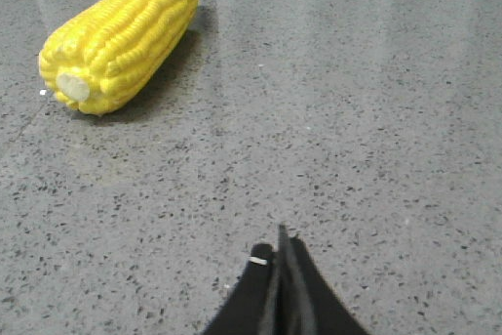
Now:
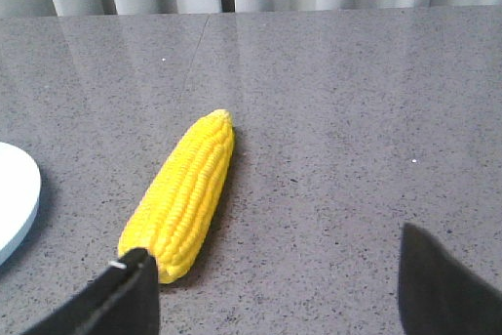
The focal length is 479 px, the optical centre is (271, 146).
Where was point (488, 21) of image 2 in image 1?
out of view
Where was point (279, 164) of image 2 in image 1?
[250, 32]
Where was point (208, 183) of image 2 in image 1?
[161, 12]
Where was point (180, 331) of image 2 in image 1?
[114, 157]
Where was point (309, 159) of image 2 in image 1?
[286, 29]
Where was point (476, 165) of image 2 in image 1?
[476, 35]
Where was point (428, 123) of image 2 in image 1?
[421, 6]
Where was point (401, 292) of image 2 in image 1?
on the gripper
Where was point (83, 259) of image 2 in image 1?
[0, 97]
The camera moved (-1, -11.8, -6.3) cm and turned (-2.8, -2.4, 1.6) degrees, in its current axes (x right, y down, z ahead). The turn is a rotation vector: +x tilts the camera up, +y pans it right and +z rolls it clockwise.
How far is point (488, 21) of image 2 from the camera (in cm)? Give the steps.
In image 1: out of view, so can't triangulate
Estimated depth ≈ 62.4 cm
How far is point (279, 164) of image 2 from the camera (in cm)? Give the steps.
In image 1: (250, 32)
Lens distortion: small
Without the rotation = (250, 32) rotated by (2.8, 2.4, -1.6) degrees = (266, 7)
Parallax in y = 7 − 164 = -157 px
Pixels from centre = 7 − 146 = -139 px
Depth = (focal length × move down − pixels from centre × move ahead) ÷ parallax = (479 × (-11.8) − (-139) × (-6.3)) ÷ (-157) = (-5652.2 − 875.7) ÷ (-157) = -6527.9 ÷ (-157) = 41.6 cm
